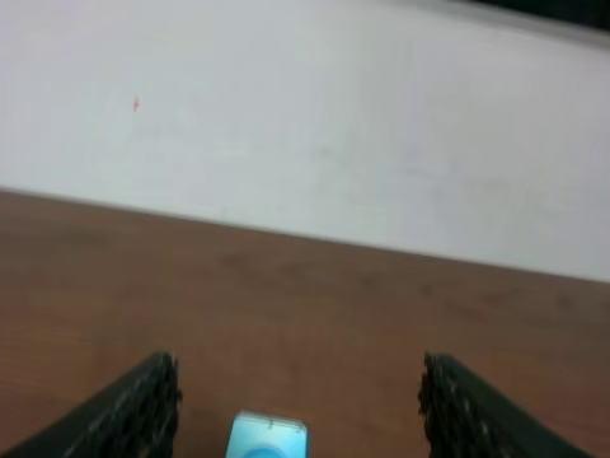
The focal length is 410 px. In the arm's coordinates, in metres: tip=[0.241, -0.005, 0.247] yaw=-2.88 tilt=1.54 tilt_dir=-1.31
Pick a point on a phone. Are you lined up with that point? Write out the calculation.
Phone: pixel (264, 437)
Spot straight below the gripper: below the image
Gap right in the image: about 0.021 m
Gap up in the image: about 0.159 m
Image right, in the arm's axes = (cos(yaw), sin(yaw)) = (cos(-2.88), sin(-2.88)) = (-0.966, -0.259)
Image up, in the arm's axes = (-sin(yaw), cos(yaw)) = (0.259, -0.966)
Move = gap right * image right + gap up * image up = 0.021 * (-0.966, -0.259) + 0.159 * (0.259, -0.966) = (0.021, -0.159) m
Target = tip + move = (0.241, -0.005) + (0.021, -0.159) = (0.262, -0.164) m
Length of the move = sqrt(0.021^2 + (-0.159)^2) = 0.160 m
Lined up (within 0.02 m)? 0.160 >= 0.02, so no
